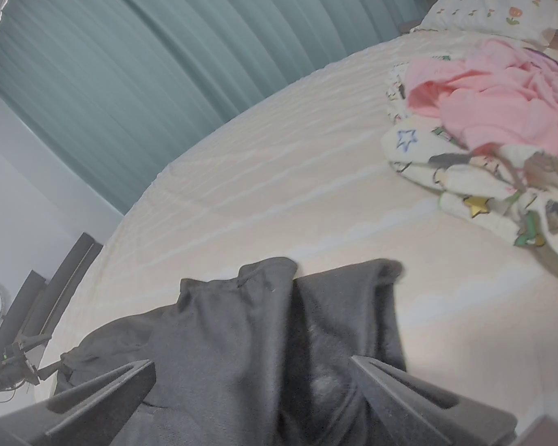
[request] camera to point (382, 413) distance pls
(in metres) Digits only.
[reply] 0.056
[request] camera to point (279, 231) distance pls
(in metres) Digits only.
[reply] 0.223
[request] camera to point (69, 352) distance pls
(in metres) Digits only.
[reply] 0.258
